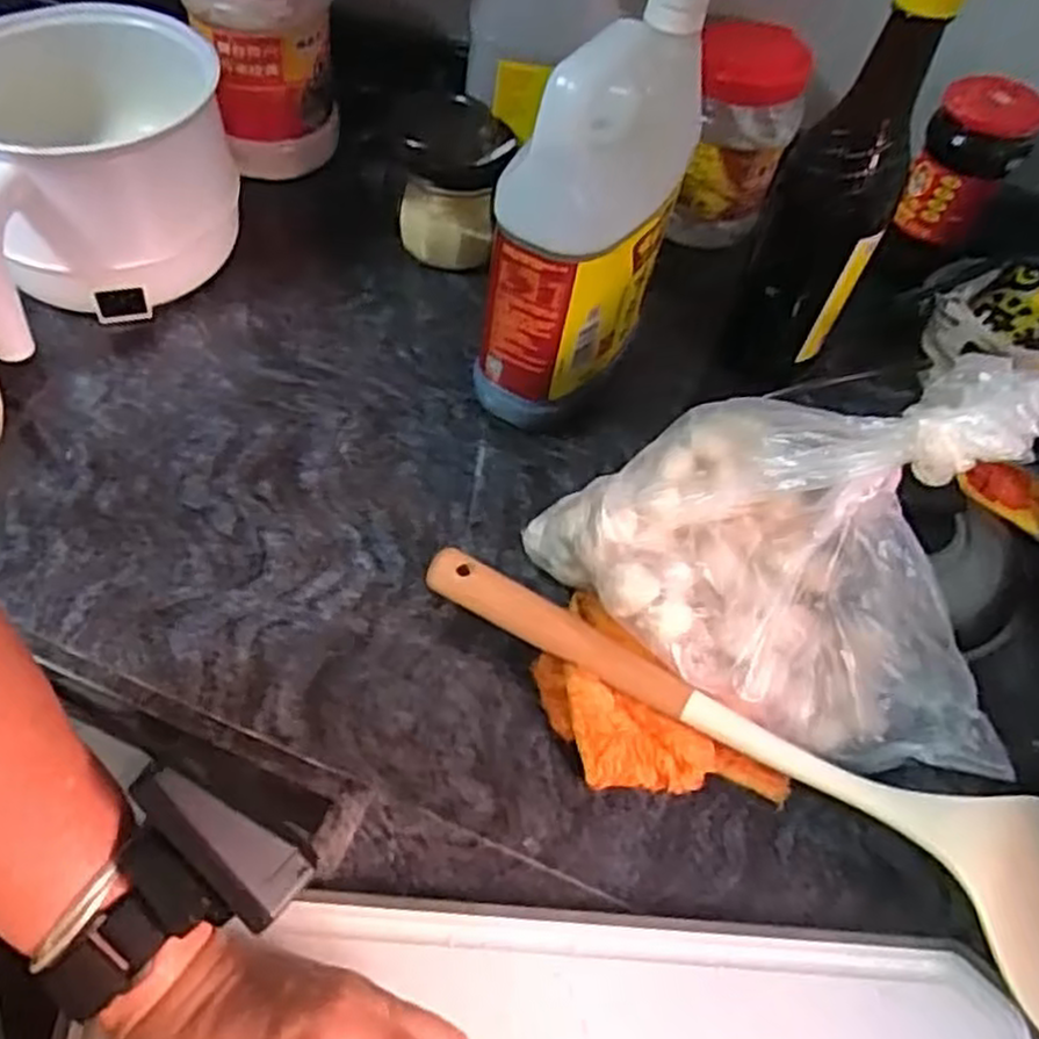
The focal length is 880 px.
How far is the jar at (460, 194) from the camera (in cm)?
63.3
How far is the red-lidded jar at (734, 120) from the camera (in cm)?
62.2
